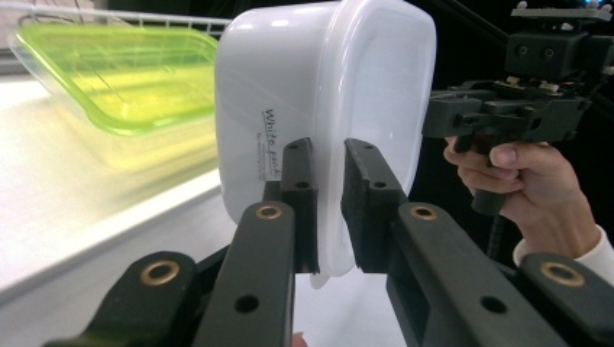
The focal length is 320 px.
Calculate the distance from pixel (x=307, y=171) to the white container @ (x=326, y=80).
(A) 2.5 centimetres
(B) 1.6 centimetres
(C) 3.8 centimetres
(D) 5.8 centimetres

C

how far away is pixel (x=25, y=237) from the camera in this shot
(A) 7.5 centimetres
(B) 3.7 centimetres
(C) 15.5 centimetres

C

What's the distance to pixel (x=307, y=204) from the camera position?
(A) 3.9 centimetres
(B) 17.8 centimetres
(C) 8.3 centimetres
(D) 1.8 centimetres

C

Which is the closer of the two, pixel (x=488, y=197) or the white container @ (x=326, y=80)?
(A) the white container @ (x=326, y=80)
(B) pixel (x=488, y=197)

A

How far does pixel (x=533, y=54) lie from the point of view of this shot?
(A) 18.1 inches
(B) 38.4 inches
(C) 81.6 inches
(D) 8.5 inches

D

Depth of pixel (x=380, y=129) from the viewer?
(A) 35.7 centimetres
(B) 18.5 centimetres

B

